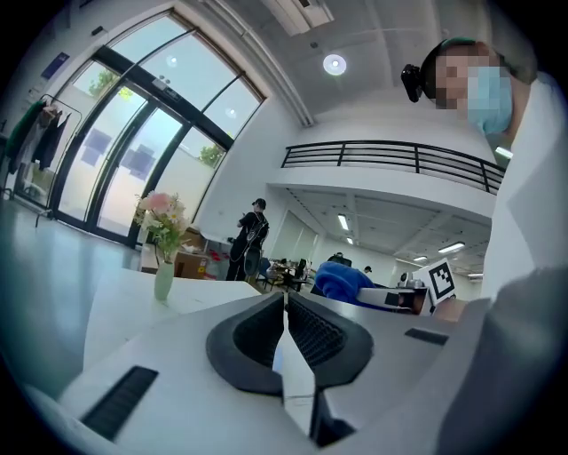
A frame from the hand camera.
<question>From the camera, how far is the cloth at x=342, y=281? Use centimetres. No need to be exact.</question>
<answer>approx. 20 cm</answer>
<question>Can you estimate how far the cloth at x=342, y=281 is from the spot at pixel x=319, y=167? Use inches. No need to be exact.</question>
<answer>approx. 111 in</answer>
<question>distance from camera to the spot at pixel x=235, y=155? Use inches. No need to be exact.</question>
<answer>approx. 98 in</answer>
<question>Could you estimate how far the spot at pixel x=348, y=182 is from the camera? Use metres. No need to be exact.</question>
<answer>approx. 2.20 m</answer>
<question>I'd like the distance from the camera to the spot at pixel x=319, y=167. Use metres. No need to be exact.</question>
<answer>approx. 2.60 m</answer>
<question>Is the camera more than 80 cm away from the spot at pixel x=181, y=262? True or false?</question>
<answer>true</answer>
